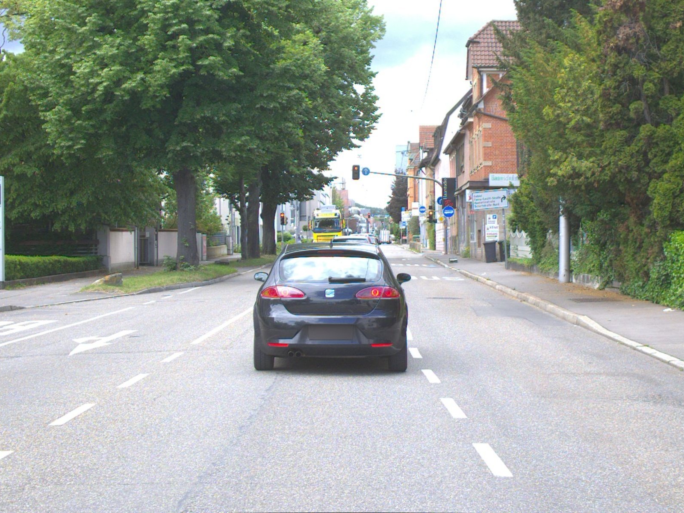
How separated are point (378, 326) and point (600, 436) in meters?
4.35

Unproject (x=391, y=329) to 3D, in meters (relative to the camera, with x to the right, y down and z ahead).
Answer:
(0.52, 0.76, 15.40)

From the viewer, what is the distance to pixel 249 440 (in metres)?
10.9

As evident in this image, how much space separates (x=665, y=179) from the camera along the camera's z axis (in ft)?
91.3

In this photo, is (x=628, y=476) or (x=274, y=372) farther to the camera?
(x=274, y=372)

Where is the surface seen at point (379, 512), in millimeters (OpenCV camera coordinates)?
(207, 1392, 8017)

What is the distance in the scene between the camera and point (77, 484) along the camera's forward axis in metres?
8.88

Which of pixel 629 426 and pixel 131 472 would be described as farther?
pixel 629 426

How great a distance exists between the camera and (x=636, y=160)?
2757 centimetres

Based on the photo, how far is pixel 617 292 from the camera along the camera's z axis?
3485cm

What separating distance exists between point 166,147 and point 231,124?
2.86 m

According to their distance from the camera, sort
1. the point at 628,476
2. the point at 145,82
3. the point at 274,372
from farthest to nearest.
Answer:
the point at 145,82 > the point at 274,372 > the point at 628,476

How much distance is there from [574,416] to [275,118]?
38259mm

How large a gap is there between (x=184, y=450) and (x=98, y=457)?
2.00 ft

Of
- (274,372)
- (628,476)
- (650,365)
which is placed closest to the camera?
(628,476)

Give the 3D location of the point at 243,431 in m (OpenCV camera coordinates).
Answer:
(-0.77, 1.35, 11.42)

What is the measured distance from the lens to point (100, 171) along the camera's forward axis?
55606 millimetres

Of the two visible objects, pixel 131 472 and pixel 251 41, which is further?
pixel 251 41

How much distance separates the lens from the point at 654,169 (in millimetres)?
27513

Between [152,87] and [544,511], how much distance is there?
40.7 m

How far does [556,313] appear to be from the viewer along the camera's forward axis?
98.6 feet

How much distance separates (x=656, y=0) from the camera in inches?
1073

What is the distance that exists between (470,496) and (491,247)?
68.7m
